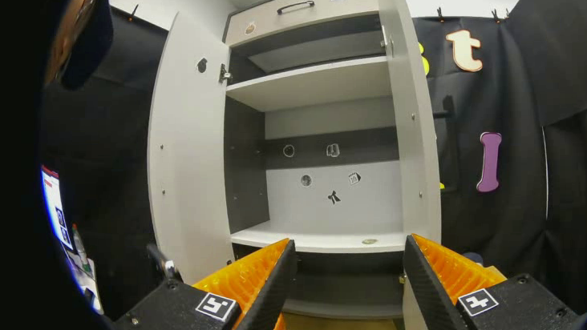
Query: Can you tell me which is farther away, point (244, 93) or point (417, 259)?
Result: point (244, 93)
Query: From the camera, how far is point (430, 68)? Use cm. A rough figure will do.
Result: about 92 cm
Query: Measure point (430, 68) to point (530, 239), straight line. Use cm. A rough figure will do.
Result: about 112 cm
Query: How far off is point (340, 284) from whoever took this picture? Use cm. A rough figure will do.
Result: about 64 cm
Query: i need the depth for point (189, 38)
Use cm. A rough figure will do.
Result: about 53 cm
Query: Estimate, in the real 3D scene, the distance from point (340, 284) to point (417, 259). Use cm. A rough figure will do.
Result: about 64 cm
